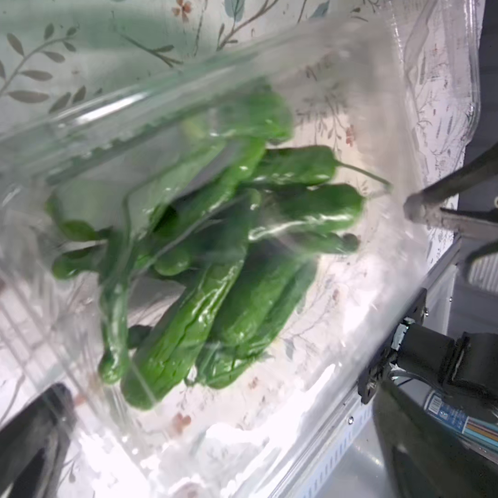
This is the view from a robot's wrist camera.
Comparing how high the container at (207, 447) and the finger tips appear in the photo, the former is lower.
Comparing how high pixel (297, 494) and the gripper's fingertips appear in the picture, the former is lower.
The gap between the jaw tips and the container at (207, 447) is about 0.164 meters.
